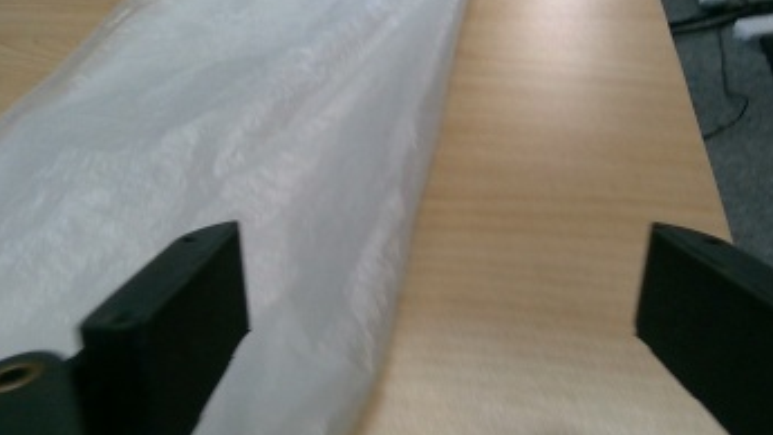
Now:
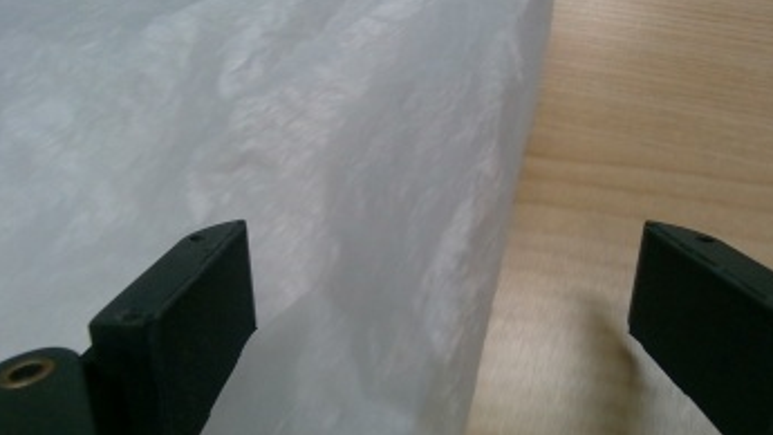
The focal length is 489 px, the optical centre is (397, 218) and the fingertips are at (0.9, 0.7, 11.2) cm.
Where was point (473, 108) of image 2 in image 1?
[384, 169]
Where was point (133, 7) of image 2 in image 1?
[152, 124]
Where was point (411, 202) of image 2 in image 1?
[344, 233]
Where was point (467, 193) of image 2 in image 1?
[379, 222]
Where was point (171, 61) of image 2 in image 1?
[180, 157]
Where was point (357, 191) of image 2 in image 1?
[309, 230]
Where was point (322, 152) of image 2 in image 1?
[285, 208]
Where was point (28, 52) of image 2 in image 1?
[79, 159]
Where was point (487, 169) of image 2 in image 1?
[392, 205]
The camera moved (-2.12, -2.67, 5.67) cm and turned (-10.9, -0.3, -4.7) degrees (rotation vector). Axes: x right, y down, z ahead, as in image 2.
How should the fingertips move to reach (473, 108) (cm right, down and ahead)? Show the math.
Match in image 1: (384, 169)
Lens distortion: small
With the camera's turn undone = (384, 169) rotated by (10.9, 0.3, 4.7) degrees = (394, 71)
Parallax in x = 394 - 473 = -79 px
Pixels from centre = 394 - 397 = -3 px
Depth = (focal length · move right - pixels from centre · move ahead) / parallax = (489 · (-2.12) - (-3) · 5.67) / (-79) = (-1036.68 - (-17.01)) / (-79) = -1019.67 / (-79) = 12.9 cm
Right of the camera = (x - centre x) · depth / focal length = (473 - 397) · 12.9 / 489 = 2.0 cm
Down from the camera = (y - centre y) · depth / focal length = (108 - 218) · 12.9 / 489 = -2.9 cm
Offset = (right, down, depth) - fingertips = (2.0, -2.9, 12.9) - (0.9, 0.7, 11.2) = (1.1, -3.6, 1.7) cm
Between the fingers? no
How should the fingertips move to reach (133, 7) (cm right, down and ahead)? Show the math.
Match in image 1: (152, 124)
Lens distortion: small
With the camera's turn undone = (152, 124) rotated by (10.9, 0.3, 4.7) degrees = (153, 2)
Parallax in x = 153 - 133 = 20 px
Pixels from centre = 153 - 397 = -244 px
Depth = (focal length · move right - pixels from centre · move ahead) / parallax = (489 · (-2.12) - (-244) · 5.67) / 20 = (-1036.68 - (-1383.48)) / 20 = 346.8 / 20 = 17.3 cm
Right of the camera = (x - centre x) · depth / focal length = (133 - 397) · 17.3 / 489 = -9.3 cm
Down from the camera = (y - centre y) · depth / focal length = (7 - 218) · 17.3 / 489 = -7.5 cm
Offset = (right, down, depth) - fingertips = (-9.3, -7.5, 17.3) - (0.9, 0.7, 11.2) = (-10.2, -8.2, 6.1) cm
Between the fingers? no
